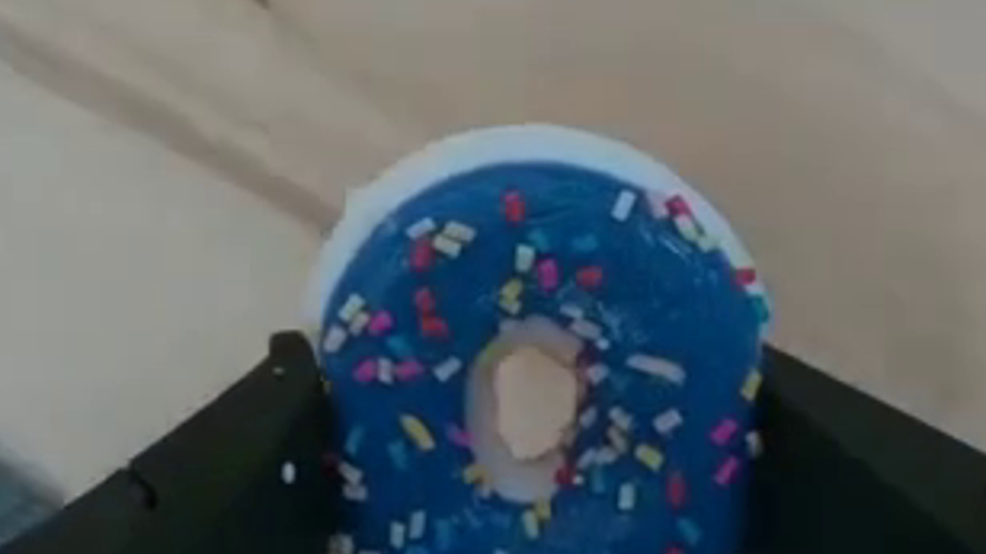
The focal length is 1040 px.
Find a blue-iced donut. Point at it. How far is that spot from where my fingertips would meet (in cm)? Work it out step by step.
Where the fingertips would meet: pixel (529, 374), depth ≈ 10.9 cm
Blue-iced donut: pixel (526, 238), depth ≈ 9.0 cm
Ahead = object depth - fingertip depth = 9.0 - 10.9 = -1.9 cm
Right of the fingertips ≈ -0.2 cm
Down from the fingertips ≈ -1.5 cm
Total distance = √(ahead² + right² + down²) = √((-1.9)² + (-0.2)² + (-1.5)²) = 2.4 cm
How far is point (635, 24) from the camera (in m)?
0.124
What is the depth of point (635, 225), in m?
0.089
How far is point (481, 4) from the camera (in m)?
0.127
